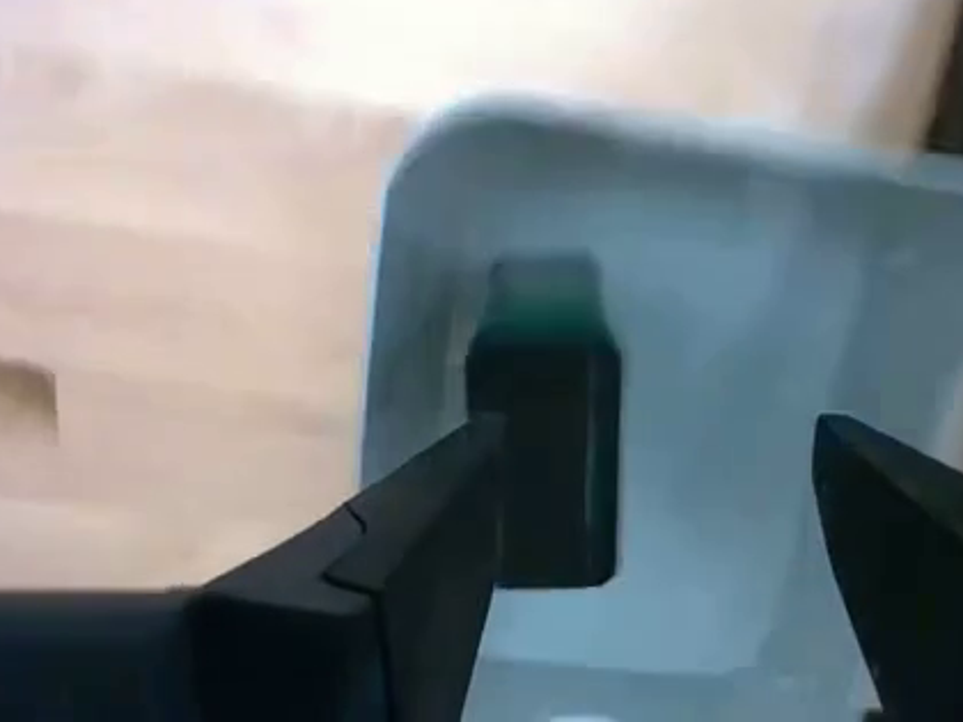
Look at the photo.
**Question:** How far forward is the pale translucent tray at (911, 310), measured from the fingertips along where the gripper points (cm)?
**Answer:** Roughly 10.9 centimetres

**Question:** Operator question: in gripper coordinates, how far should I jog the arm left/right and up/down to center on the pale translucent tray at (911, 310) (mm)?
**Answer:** Right by 84 millimetres / down by 21 millimetres

